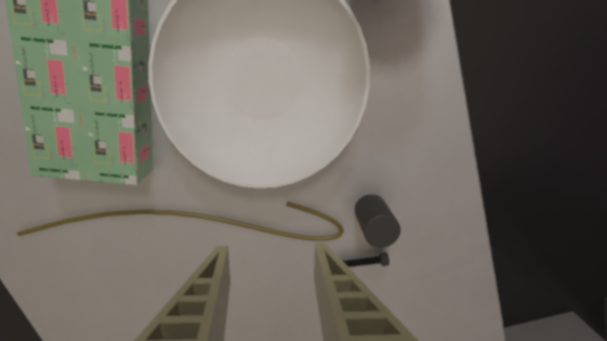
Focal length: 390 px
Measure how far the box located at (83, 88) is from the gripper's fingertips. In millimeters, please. approx 303 millimeters
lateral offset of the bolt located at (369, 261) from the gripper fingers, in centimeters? About 11.6 centimeters right.
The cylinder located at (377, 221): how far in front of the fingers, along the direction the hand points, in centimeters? 22.9 centimeters ahead.
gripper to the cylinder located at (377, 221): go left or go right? The cylinder located at (377, 221)? right.
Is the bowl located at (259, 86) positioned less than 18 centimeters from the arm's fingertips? No
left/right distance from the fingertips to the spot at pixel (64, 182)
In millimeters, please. Just about 228 millimeters left.
